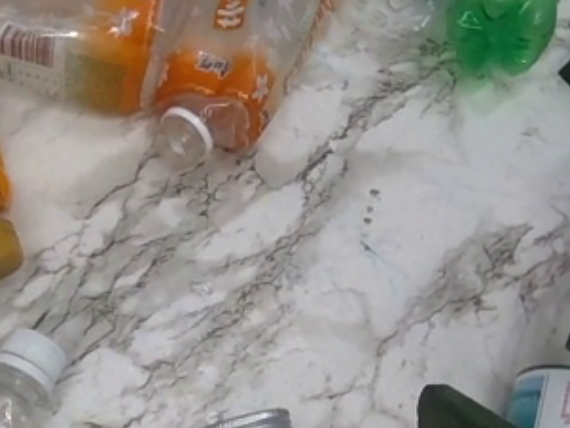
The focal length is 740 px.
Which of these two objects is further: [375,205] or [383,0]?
[383,0]

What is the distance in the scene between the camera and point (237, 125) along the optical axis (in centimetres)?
39.4

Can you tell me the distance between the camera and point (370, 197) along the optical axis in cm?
44.0

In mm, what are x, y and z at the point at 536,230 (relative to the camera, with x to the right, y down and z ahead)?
(152, 11, 464)

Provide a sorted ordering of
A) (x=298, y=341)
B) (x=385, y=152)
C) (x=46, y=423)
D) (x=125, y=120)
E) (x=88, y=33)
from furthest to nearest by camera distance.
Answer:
(x=385, y=152) > (x=125, y=120) > (x=298, y=341) > (x=88, y=33) > (x=46, y=423)

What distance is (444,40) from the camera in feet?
1.650

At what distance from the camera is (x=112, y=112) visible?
408 millimetres

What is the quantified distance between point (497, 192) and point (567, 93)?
0.331 feet

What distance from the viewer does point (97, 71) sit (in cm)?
37.3

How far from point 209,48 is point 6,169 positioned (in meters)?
0.124

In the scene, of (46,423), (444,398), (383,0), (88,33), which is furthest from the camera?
(383,0)

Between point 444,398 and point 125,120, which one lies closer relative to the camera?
point 444,398

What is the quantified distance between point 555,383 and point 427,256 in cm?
10.5

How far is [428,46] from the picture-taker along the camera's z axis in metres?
0.503

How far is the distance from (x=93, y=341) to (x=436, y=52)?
29.1 centimetres

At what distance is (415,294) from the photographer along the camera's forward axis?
421mm

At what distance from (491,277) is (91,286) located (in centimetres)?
22.9

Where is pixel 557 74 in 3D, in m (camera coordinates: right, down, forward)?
(0.181, -0.091, 0.523)

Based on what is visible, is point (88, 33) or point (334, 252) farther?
point (334, 252)

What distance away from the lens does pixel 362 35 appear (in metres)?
0.492

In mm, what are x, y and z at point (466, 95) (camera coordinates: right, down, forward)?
(115, -74, 493)

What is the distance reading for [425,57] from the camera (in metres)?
0.497

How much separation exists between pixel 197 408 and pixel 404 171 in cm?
19.2
